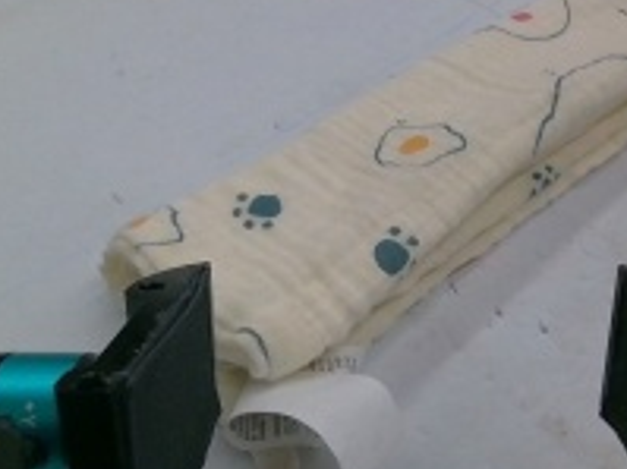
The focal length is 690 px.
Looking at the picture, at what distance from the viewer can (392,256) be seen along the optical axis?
7.42 inches

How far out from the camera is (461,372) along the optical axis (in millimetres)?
193

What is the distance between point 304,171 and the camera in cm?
21.2

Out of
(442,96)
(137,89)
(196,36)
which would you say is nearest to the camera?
(442,96)

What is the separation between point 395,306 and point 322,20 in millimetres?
162

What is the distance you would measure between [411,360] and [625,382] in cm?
10.5

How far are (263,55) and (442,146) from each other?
111 millimetres

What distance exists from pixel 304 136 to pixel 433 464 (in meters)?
0.11

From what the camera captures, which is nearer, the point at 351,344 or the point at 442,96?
the point at 351,344

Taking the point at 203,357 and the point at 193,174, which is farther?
the point at 193,174

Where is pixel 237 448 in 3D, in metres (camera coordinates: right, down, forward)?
(-0.020, 0.057, 0.178)

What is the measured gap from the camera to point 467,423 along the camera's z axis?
183 mm

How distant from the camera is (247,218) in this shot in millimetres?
195

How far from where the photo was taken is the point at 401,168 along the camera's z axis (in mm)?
210

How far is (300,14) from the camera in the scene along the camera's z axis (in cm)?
31.7

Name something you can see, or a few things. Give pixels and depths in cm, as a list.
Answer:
- cloth (436,199): 20.1 cm
- white label (316,429): 15.2 cm

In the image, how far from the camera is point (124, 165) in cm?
25.0

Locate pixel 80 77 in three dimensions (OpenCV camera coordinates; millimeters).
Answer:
(-93, -63, 284)
